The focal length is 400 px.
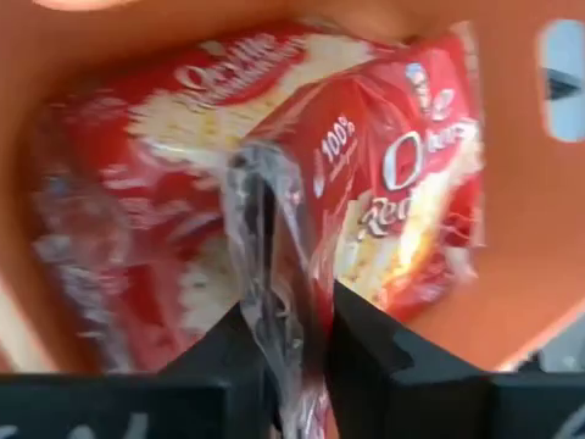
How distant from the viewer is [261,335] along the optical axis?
7.0 centimetres

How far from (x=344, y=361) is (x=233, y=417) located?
1.91 inches

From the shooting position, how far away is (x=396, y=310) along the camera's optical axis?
0.626ft

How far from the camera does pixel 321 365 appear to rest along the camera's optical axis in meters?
0.087

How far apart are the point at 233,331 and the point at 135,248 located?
8.1 cm

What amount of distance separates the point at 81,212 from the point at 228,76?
0.279 feet

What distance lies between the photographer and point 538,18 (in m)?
0.204

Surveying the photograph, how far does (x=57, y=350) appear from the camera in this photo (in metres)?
0.190

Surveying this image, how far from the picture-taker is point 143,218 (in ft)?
0.442

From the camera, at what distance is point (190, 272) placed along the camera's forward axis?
139 mm

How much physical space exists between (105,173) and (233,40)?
0.095 m

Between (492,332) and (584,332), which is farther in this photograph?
(584,332)

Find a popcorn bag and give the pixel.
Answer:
[388,209]

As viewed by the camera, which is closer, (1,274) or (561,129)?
(1,274)

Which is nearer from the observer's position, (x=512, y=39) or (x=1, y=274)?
(x=1, y=274)

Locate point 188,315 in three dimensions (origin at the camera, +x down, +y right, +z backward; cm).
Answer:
(3.5, -3.8, -14.0)

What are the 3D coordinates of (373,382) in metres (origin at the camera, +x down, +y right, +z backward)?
(0.027, 0.013, -0.066)

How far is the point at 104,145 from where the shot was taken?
0.134m
